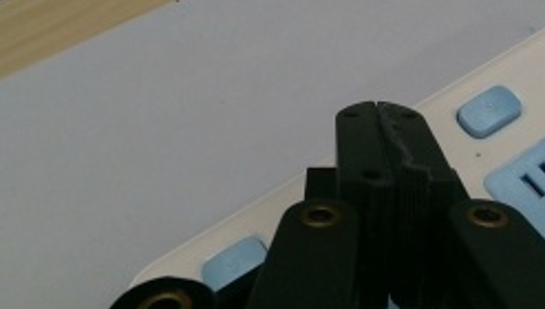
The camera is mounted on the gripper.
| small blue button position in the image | (486,109) |
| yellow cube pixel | Not in frame |
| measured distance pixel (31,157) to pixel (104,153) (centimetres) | 3.3 |
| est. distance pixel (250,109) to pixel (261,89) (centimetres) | 1.0 |
